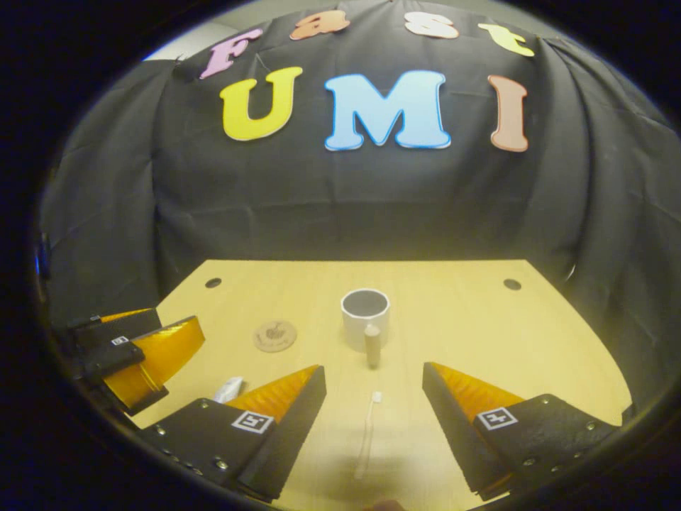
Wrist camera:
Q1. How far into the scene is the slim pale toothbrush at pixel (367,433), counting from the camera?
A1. about 213 mm

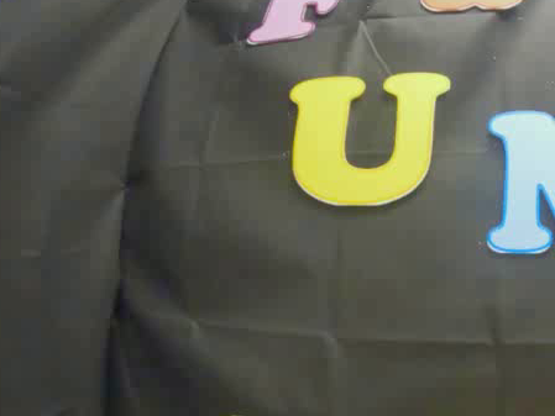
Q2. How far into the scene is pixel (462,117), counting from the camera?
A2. about 772 mm

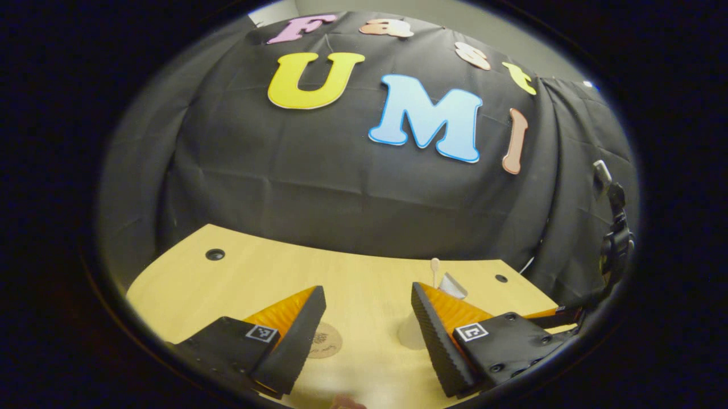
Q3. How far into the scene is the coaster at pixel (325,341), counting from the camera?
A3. about 238 mm

